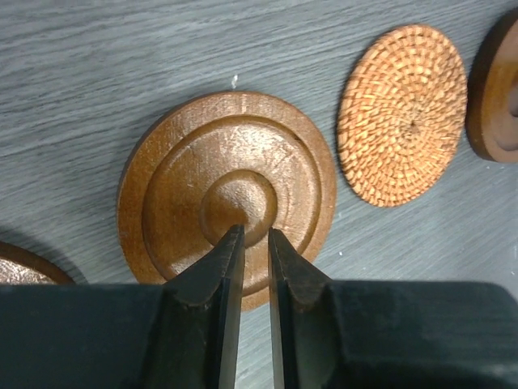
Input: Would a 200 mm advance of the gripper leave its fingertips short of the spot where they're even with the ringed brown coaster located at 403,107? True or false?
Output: false
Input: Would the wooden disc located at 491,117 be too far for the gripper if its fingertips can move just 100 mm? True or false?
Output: true
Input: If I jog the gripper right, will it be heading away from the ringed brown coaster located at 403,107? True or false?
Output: false
